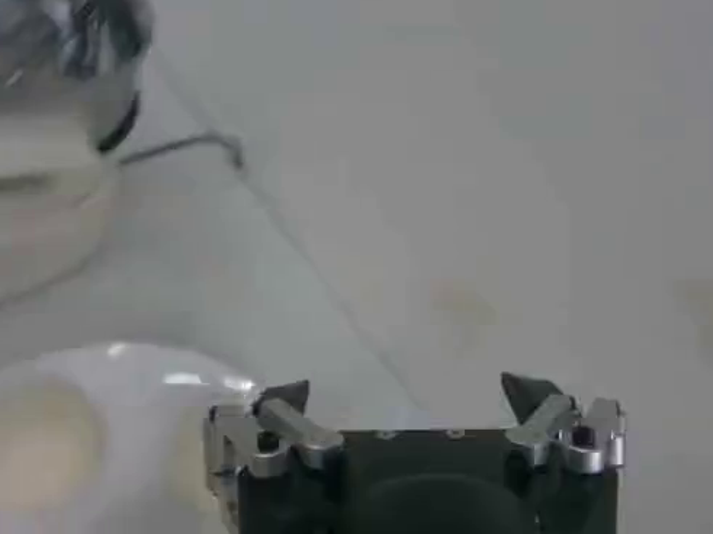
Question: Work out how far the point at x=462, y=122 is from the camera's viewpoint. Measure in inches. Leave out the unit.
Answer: 16.9

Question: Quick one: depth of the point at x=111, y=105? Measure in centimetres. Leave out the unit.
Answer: 35.0

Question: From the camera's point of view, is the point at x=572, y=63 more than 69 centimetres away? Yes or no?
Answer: No

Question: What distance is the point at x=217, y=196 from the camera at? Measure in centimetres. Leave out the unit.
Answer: 61.6

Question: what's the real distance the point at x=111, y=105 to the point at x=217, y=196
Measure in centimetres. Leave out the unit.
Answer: 26.7

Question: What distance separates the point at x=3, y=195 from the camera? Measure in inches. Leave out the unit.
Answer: 12.9

